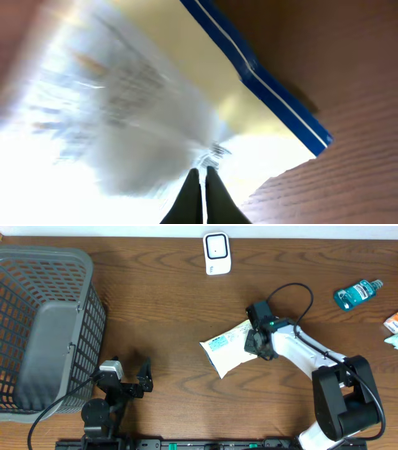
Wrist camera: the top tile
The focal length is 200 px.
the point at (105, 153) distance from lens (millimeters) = 129
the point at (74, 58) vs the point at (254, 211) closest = point at (74, 58)
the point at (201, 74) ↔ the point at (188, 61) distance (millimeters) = 10
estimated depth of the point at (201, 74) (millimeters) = 111
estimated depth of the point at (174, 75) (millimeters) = 111
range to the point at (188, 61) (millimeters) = 109
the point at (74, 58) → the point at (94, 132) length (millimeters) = 45
